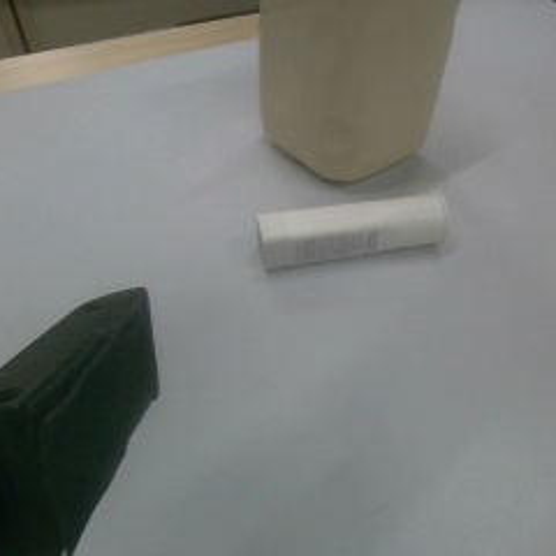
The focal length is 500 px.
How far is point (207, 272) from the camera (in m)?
0.23
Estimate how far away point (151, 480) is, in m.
0.16
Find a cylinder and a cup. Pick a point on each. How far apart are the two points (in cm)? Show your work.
Cylinder: pixel (350, 232), depth ≈ 22.5 cm
Cup: pixel (353, 79), depth ≈ 22.8 cm
Offset in the image plane ≈ 7.0 cm
Depth offset = 22.8 - 22.5 = 0.3 cm
Straight-line distance = √(offset in the image plane² + depth offset²) = √(7.0² + 0.3²) = 7.0 cm
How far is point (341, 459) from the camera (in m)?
0.17
